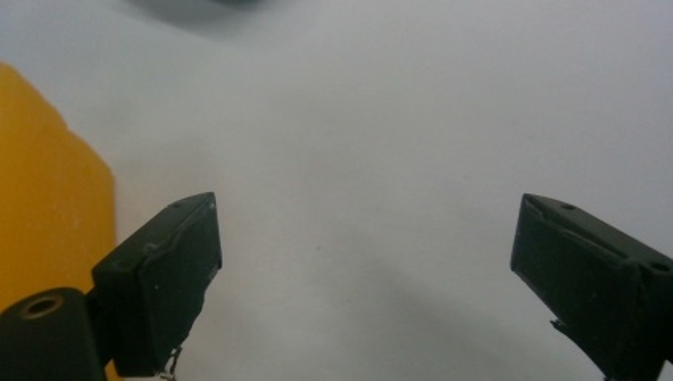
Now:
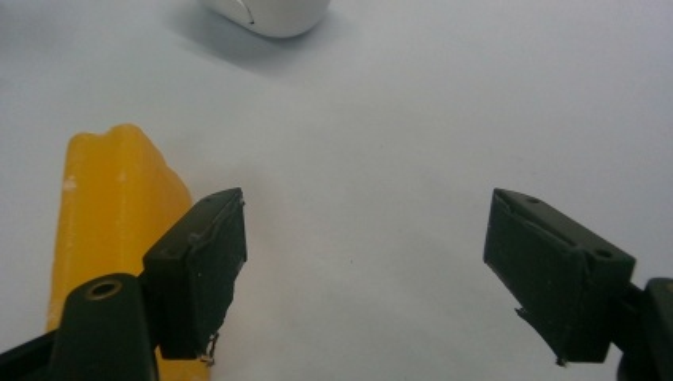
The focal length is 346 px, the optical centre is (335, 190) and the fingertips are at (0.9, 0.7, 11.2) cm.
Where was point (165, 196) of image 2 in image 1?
[61, 165]
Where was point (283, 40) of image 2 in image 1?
[235, 1]
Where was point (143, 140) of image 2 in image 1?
[23, 87]
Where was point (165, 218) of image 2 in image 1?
[55, 191]
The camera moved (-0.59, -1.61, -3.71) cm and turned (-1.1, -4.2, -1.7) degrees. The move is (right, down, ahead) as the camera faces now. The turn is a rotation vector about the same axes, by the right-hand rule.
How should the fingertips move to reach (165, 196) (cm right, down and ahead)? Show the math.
In image 1: (61, 165)
Lens distortion: small
Without the rotation = (61, 165) rotated by (1.1, 4.2, 1.7) degrees = (101, 152)
Shift in x = 101 - 165 = -64 px
Pixels from centre = 101 - 335 = -234 px
Depth = (focal length * move right - pixels from centre * move ahead) / shift = (346 * (-0.59) - (-234) * (-3.71)) / (-64) = (-204.14 - 868.14) / (-64) = -1072.28 / (-64) = 16.8 cm
Right of the camera = (x - centre x) * depth / focal length = (165 - 335) * 16.8 / 346 = -8.3 cm
Down from the camera = (y - centre y) * depth / focal length = (196 - 190) * 16.8 / 346 = 0.3 cm
Offset = (right, down, depth) - fingertips = (-8.3, 0.3, 16.8) - (0.9, 0.7, 11.2) = (-9.2, -0.4, 5.6) cm
Between the fingers? no
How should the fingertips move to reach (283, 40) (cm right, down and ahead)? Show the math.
In image 1: (235, 1)
Lens distortion: small
Without the rotation = (235, 1) rotated by (1.1, 4.2, 1.7) degrees = (267, -7)
Shift in y = -7 - 40 = -47 px
Pixels from centre = -7 - 190 = -197 px
Depth = (focal length * move down - pixels from centre * move ahead) / shift = (346 * (-1.61) - (-197) * (-3.71)) / (-47) = (-557.06 - 730.87) / (-47) = -1287.93 / (-47) = 27.4 cm
Right of the camera = (x - centre x) * depth / focal length = (283 - 335) * 27.4 / 346 = -4.1 cm
Down from the camera = (y - centre y) * depth / focal length = (40 - 190) * 27.4 / 346 = -11.9 cm
Offset = (right, down, depth) - fingertips = (-4.1, -11.9, 27.4) - (0.9, 0.7, 11.2) = (-5.0, -12.6, 16.2) cm
Between the fingers? no
